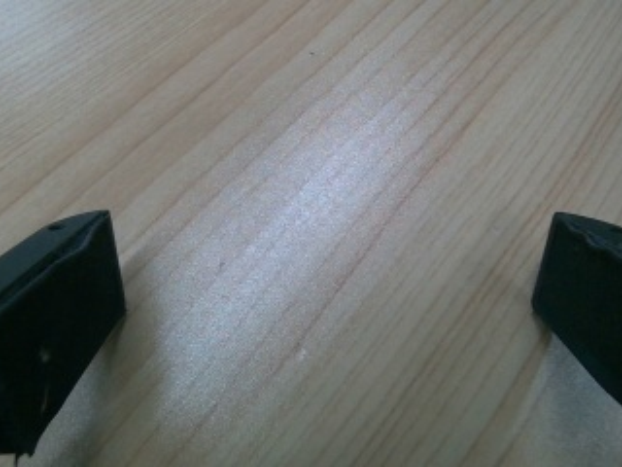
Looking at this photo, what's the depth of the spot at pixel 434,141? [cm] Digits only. 11.6
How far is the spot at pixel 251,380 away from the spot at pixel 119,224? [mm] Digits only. 50
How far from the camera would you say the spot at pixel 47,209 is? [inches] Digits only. 4.1
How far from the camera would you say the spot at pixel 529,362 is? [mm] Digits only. 94
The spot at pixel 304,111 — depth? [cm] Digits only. 11.8
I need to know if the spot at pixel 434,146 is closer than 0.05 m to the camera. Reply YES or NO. NO
